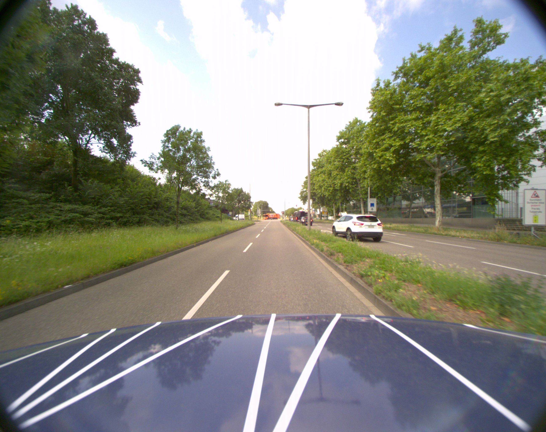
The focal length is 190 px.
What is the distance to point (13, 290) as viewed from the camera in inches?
149

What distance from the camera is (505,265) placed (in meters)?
6.61

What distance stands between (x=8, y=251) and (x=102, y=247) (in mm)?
2636

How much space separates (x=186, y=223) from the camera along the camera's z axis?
2051 centimetres

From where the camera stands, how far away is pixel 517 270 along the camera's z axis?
5.99m

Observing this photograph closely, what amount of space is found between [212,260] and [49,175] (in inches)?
530

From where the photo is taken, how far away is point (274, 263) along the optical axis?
700 centimetres

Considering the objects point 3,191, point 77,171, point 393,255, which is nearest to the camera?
point 393,255

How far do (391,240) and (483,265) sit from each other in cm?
275

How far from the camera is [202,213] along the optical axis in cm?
2919

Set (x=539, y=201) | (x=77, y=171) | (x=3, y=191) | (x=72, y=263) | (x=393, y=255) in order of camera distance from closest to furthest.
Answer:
(x=72, y=263), (x=393, y=255), (x=3, y=191), (x=539, y=201), (x=77, y=171)

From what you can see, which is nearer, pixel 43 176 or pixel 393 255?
pixel 393 255

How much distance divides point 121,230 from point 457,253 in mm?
20023

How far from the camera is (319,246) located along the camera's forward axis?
339 inches

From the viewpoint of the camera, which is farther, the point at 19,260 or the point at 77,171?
the point at 77,171

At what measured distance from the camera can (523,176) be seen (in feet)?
45.4

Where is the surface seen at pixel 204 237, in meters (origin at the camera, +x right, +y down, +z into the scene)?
(-4.75, 1.33, 13.17)

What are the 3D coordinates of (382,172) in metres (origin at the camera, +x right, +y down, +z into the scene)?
(9.37, -3.96, 16.52)

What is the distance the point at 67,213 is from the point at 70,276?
32.5 feet

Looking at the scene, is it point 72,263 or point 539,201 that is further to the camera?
point 539,201

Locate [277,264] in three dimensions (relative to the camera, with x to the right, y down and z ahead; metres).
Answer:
(0.11, 1.66, 6.86)

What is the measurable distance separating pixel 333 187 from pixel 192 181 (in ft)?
66.4

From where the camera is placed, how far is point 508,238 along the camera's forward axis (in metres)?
13.1
